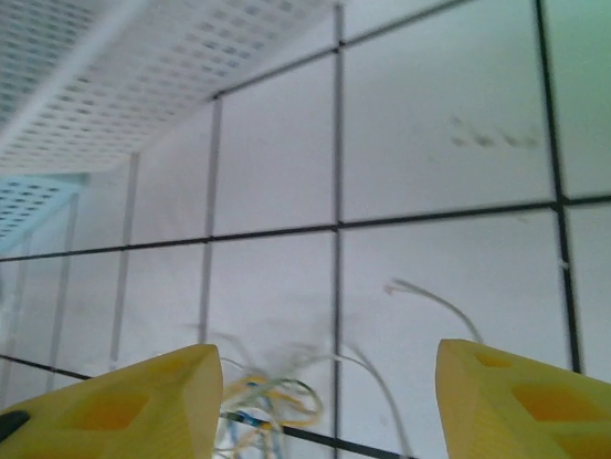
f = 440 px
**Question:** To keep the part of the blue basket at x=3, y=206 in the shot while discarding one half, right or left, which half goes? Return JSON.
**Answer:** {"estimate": "right"}

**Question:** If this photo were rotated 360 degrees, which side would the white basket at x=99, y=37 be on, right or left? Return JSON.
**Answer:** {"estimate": "left"}

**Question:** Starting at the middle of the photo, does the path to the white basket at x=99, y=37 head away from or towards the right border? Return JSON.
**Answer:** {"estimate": "away from"}

